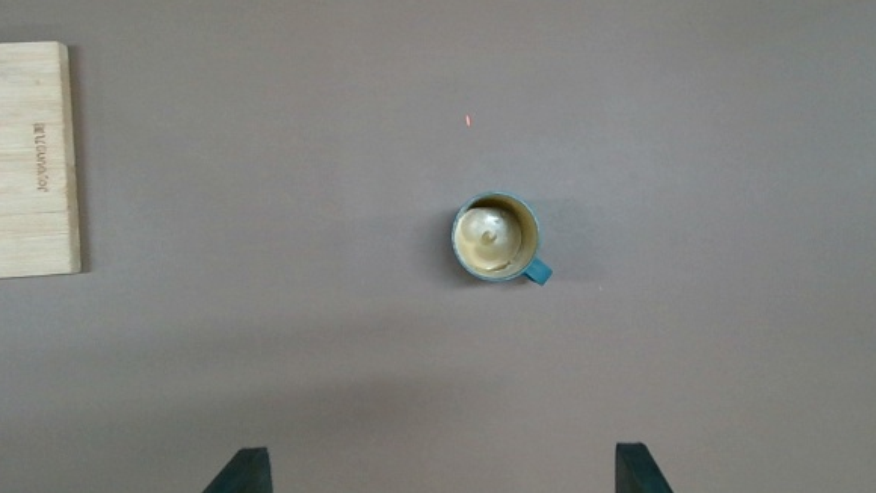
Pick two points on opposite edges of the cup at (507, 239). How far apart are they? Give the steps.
Actual span ≈ 8.9 cm
Edges: (455, 255), (538, 231)
Span in the image = sqrt((538 - 455)^2 + (255 - 231)^2) = 86 px
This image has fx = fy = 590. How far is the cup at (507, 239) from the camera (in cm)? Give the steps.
Depth = focal length * actual span / span in the image = 590 * 8.9 / 86 = 61.1 cm
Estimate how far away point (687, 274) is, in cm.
63.6
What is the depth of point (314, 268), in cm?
61.7
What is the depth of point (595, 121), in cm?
63.4
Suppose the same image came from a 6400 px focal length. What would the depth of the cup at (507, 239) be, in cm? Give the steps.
Depth = focal length * actual span / span in the image = 6400 * 8.9 / 86 = 662.3 cm
